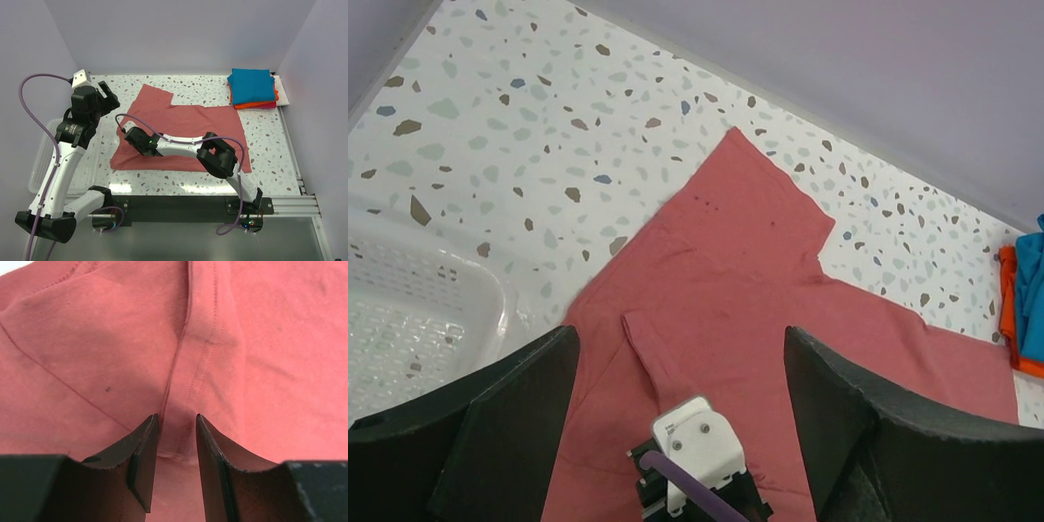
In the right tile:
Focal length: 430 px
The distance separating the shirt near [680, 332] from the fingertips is 319 mm.
